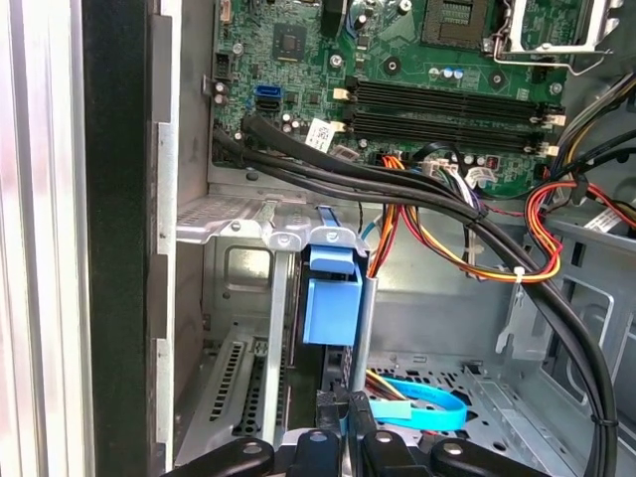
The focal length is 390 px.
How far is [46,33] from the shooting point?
11.4cm

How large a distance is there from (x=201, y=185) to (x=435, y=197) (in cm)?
15.2

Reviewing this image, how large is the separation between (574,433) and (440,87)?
241 mm

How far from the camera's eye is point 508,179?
290 millimetres

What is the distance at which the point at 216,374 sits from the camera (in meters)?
0.260

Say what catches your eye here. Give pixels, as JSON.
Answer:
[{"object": "light-blue cable", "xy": [422, 407]}]

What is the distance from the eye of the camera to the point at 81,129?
0.395 feet

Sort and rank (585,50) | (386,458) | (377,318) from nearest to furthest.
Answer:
(386,458)
(585,50)
(377,318)

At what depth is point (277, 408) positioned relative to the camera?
0.560 ft

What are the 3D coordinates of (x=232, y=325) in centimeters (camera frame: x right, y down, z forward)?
(-6.9, 6.7, 31.7)

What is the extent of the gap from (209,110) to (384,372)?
24.0cm

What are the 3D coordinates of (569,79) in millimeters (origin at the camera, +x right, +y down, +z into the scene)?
(186, -121, 286)

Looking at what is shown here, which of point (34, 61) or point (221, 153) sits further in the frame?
point (221, 153)

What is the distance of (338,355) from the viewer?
165mm

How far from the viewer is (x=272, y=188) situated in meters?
0.290

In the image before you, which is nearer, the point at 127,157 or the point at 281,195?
the point at 127,157

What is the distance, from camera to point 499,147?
0.915 ft

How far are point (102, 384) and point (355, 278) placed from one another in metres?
0.101
